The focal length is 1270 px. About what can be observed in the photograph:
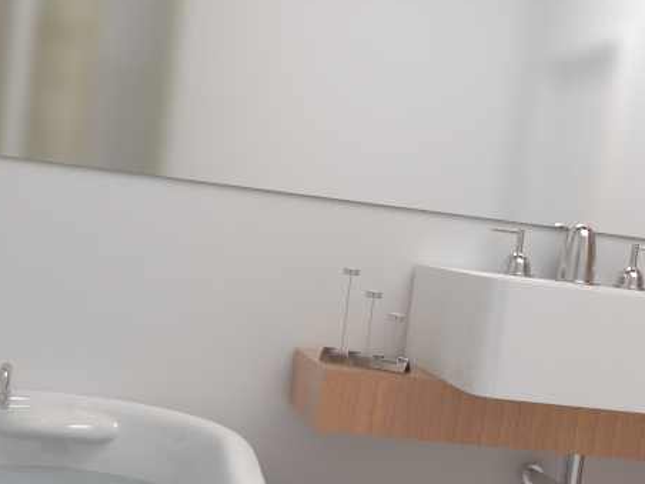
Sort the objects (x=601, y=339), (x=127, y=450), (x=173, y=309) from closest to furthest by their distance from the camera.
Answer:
1. (x=601, y=339)
2. (x=127, y=450)
3. (x=173, y=309)

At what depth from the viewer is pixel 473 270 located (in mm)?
2775

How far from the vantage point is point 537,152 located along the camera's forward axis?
2853 millimetres

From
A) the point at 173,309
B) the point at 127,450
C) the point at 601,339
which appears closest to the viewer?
the point at 601,339

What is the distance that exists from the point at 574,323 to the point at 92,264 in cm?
103

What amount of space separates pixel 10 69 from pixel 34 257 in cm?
39

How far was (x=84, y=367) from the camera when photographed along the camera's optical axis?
2.70 m

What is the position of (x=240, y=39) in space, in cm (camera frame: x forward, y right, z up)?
(273, -17, 43)

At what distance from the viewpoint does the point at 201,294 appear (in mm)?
2737

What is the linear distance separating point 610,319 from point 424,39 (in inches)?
31.9

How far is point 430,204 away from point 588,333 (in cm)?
61

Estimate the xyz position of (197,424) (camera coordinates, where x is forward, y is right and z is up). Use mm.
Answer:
(2476, -246, -360)

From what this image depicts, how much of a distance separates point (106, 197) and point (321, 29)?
59 centimetres

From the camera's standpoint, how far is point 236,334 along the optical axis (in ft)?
9.03

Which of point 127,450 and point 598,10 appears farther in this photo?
point 598,10

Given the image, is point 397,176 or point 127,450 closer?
point 127,450

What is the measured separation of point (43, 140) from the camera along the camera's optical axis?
2.66 m

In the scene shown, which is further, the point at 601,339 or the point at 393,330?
the point at 393,330

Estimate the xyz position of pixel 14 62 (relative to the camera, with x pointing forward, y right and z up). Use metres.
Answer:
(2.64, -0.63, 0.37)

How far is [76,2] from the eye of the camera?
2.66m

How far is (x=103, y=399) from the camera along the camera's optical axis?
2.61 metres

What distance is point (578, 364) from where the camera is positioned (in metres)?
2.32

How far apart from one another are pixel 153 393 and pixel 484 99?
97 cm
